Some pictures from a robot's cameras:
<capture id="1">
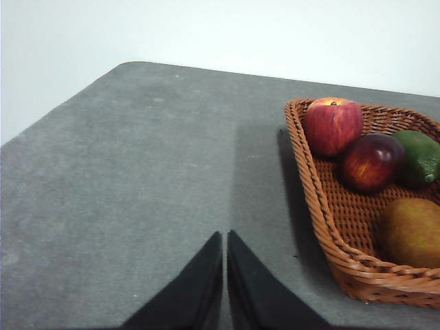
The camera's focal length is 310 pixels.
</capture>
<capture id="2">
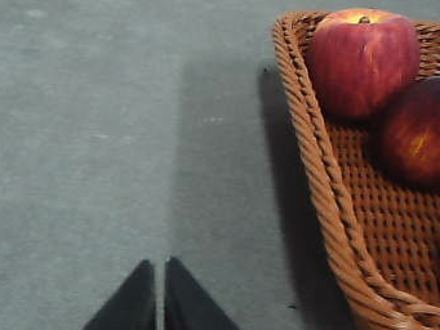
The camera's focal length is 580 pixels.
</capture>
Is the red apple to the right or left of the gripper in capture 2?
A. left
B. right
B

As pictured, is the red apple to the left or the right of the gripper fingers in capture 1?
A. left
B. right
B

